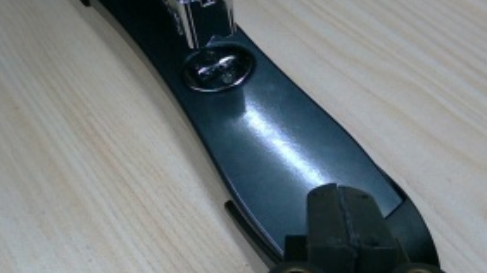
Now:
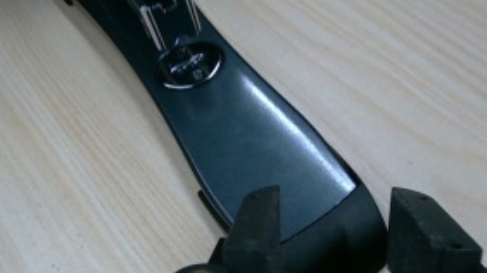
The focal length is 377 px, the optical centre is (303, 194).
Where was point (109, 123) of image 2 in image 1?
[125, 127]
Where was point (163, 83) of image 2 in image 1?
[190, 86]
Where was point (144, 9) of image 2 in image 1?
[182, 2]
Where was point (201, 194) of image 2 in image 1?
[229, 205]
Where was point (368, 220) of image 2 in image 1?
[419, 237]
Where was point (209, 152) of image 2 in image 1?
[241, 159]
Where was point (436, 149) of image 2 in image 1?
[474, 166]
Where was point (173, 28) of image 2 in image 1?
[209, 25]
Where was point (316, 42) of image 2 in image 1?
[346, 54]
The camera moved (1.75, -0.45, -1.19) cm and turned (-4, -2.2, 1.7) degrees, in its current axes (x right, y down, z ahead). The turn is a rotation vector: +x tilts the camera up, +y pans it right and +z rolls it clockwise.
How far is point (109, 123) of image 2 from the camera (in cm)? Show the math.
In image 1: (125, 127)
Lens distortion: small
With the camera's turn undone = (125, 127) rotated by (4, 2.2, -1.7) degrees = (138, 106)
Disparity in x = 138 - 109 = 29 px
Pixels from centre = 138 - 303 = -165 px
Depth = (focal length * move right - pixels from centre * move ahead) / disparity = (377 * 1.75 - (-165) * (-1.19)) / 29 = (659.75 - 196.35) / 29 = 463.4 / 29 = 16.0 cm
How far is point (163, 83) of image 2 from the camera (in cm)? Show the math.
In image 1: (190, 86)
Lens distortion: small
With the camera's turn undone = (190, 86) rotated by (4, 2.2, -1.7) degrees = (200, 62)
Disparity in x = 200 - 163 = 37 px
Pixels from centre = 200 - 303 = -103 px
Depth = (focal length * move right - pixels from centre * move ahead) / disparity = (377 * 1.75 - (-103) * (-1.19)) / 37 = (659.75 - 122.57) / 37 = 537.18 / 37 = 14.5 cm
